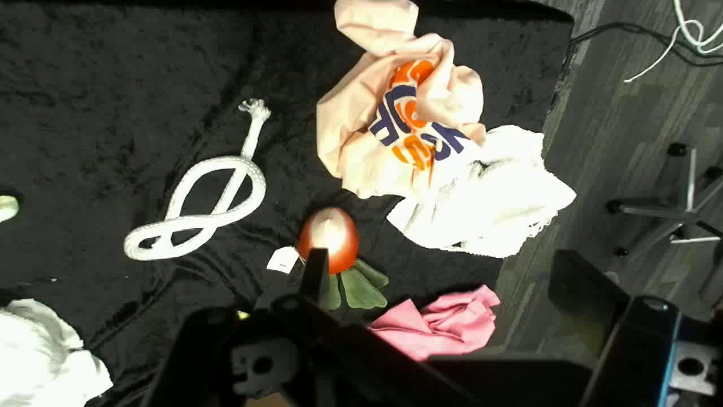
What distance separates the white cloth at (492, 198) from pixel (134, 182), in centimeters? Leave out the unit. 42.9
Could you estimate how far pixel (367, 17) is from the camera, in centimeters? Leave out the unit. 40.8
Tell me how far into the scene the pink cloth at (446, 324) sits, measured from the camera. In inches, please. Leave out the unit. 26.6
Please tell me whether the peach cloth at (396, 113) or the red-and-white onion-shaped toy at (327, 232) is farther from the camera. red-and-white onion-shaped toy
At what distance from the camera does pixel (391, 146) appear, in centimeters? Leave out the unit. 42.9
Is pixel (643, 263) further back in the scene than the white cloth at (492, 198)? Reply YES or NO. YES
